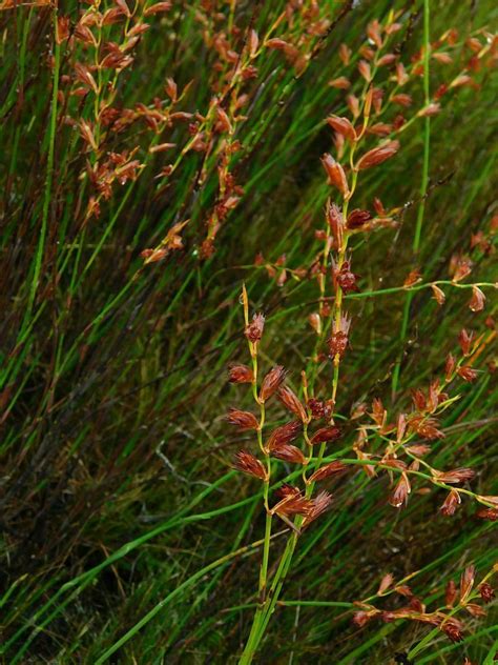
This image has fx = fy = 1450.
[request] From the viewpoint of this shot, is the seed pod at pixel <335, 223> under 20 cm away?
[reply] No
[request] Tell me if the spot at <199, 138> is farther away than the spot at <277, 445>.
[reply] Yes
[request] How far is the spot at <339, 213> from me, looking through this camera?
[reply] Estimated at 38.4 cm.
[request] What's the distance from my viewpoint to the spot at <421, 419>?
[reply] Depth: 41.3 cm.
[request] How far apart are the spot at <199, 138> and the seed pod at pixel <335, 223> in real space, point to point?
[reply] Looks like 12.5 cm.
